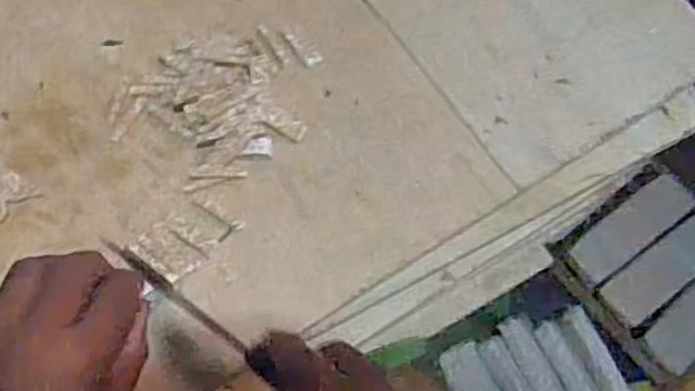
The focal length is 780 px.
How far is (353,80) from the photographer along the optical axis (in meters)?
0.55

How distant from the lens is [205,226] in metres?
0.50

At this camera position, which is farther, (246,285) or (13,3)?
(13,3)

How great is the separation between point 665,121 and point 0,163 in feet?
1.56

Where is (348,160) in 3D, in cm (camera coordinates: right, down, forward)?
(0.0, -2.3, 52.8)

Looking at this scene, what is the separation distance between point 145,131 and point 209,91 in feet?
0.17

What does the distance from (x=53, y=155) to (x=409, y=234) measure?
0.796ft

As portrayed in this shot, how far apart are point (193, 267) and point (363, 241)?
0.362 feet

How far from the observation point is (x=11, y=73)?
53.4 centimetres

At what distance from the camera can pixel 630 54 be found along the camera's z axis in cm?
57.4

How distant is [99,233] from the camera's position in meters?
0.50

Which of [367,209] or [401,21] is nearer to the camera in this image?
[367,209]

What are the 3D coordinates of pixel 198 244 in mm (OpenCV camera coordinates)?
(-96, 31, 491)

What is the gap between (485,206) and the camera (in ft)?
1.71

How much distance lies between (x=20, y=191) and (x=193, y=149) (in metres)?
0.12

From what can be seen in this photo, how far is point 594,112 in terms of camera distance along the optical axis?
21.93 inches

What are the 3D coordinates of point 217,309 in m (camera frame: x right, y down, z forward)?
(-0.081, 0.071, 0.477)

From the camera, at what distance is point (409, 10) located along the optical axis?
579 mm

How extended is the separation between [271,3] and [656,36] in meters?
0.28

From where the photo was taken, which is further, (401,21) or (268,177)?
(401,21)

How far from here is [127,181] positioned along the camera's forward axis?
507 mm
